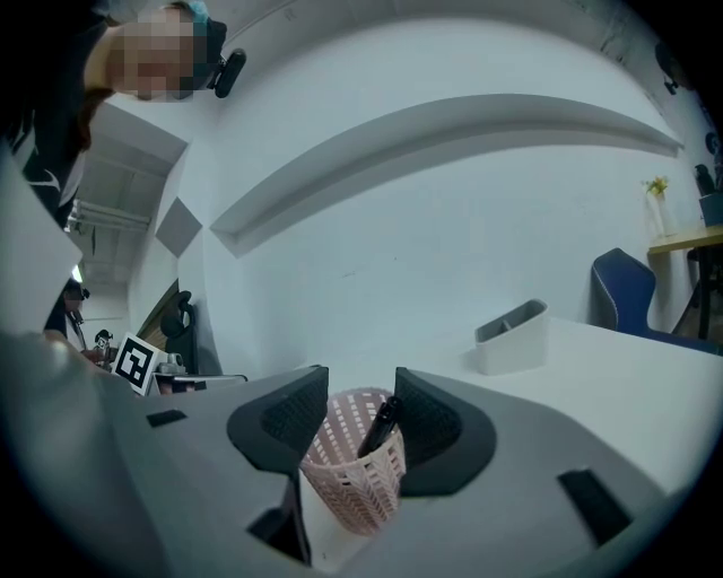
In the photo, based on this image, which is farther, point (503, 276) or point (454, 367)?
point (503, 276)

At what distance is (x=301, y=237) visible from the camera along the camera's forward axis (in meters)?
0.688

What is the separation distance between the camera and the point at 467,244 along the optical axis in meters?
0.511

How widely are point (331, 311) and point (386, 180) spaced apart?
1.800 ft

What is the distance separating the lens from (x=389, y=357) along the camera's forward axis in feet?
1.574

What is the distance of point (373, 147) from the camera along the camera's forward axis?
1.847 ft

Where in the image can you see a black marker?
(381, 426)

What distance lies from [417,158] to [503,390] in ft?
2.459

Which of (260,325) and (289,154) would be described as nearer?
(289,154)

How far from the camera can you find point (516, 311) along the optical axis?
0.263 metres

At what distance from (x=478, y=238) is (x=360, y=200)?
1.470 ft

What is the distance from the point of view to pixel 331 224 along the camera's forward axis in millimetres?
649

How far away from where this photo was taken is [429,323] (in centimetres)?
54.4

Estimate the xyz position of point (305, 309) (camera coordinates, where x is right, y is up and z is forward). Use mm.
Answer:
(-231, -95, 676)

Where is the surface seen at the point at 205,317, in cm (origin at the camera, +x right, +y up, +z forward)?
(-69.5, -13.7, 59.2)

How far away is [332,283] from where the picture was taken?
2.107ft

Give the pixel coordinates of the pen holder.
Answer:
[353, 476]

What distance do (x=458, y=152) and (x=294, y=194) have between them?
722 millimetres
